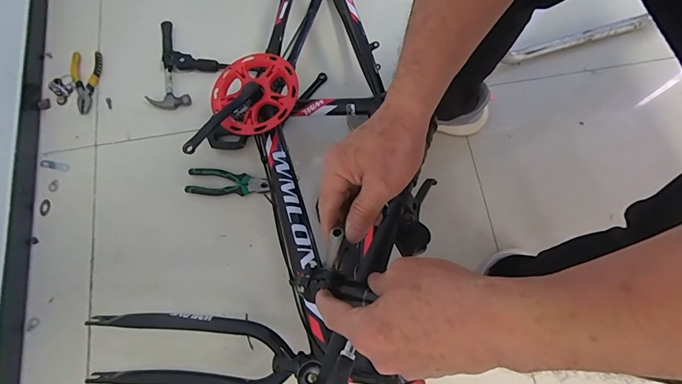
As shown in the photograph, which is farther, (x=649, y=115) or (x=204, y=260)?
(x=649, y=115)

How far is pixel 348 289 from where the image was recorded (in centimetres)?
34.5

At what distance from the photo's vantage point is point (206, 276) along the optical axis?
2.334 ft

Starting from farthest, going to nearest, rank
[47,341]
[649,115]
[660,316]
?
[649,115] → [47,341] → [660,316]

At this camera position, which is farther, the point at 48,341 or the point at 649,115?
the point at 649,115

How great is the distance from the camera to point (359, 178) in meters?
0.326

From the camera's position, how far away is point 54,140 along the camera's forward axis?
0.777 meters

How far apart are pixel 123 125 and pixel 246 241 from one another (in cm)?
37.5

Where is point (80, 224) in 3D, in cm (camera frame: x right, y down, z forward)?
(-52.3, 6.4, 74.3)

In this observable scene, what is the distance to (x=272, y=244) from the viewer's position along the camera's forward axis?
2.404ft

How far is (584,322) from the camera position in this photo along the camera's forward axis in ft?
0.623

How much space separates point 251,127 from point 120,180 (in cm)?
32.5

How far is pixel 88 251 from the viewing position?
2.412 ft

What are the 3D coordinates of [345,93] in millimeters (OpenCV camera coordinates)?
(10, -223, 840)

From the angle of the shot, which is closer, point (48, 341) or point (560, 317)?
point (560, 317)

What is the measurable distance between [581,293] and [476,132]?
0.644 m

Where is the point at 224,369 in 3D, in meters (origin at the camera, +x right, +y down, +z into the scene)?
(-0.211, 0.323, 0.673)

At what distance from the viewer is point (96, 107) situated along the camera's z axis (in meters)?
0.802

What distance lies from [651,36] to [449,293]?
3.242 ft

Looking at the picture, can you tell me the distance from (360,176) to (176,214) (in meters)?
0.545

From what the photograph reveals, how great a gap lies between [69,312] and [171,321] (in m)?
0.265

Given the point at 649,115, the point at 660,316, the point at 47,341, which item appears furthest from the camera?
the point at 649,115

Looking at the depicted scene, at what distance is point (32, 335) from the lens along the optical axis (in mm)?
681
